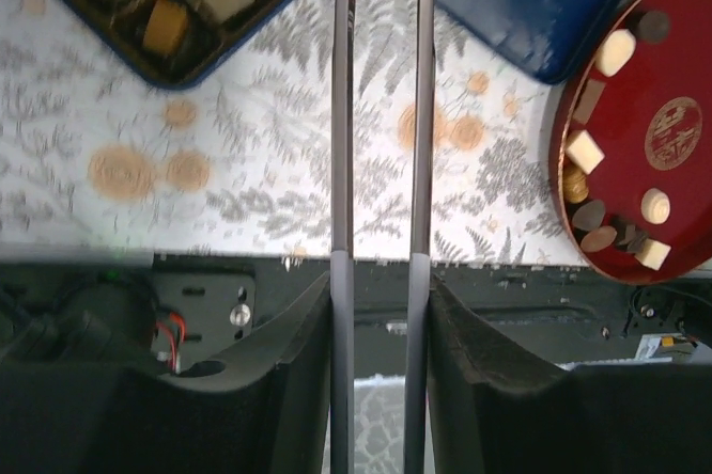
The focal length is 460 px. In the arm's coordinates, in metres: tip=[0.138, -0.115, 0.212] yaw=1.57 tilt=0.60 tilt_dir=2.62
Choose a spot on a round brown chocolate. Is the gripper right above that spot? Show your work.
Round brown chocolate: at (598, 239)
Spot straight below the gripper: (292, 152)
Gap right in the image ≈ 0.278 m
Gap up in the image ≈ -0.098 m
Image right, in the arm's axes = (cos(yaw), sin(yaw)) = (cos(1.57), sin(1.57)) = (0.001, 1.000)
Image up, in the arm's axes = (-sin(yaw), cos(yaw)) = (-1.000, 0.001)
Move = gap right × image right + gap up × image up = 0.278 × (0.001, 1.000) + (-0.098) × (-1.000, 0.001) = (0.098, 0.278) m
New position = tip + move = (0.138, -0.115) + (0.098, 0.278) = (0.236, 0.163) m
Length of the move = √(0.098² + 0.278²) = 0.295 m
Lined up (within 0.02 m)? 0.295 ≥ 0.02, so no
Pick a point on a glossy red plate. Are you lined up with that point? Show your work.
Glossy red plate: at (693, 74)
Spot straight below the gripper: (292, 152)
Gap right in the image ≈ 0.370 m
Gap up in the image ≈ 0.052 m
Image right, in the arm's axes = (cos(yaw), sin(yaw)) = (cos(1.57), sin(1.57)) = (0.001, 1.000)
Image up, in the arm's axes = (-sin(yaw), cos(yaw)) = (-1.000, 0.001)
Move = gap right × image right + gap up × image up = 0.370 × (0.001, 1.000) + 0.052 × (-1.000, 0.001) = (-0.052, 0.370) m
New position = tip + move = (0.138, -0.115) + (-0.052, 0.370) = (0.086, 0.255) m
Length of the move = √((-0.052)² + 0.370²) = 0.374 m
Lined up (within 0.02 m)? 0.374 ≥ 0.02, so no
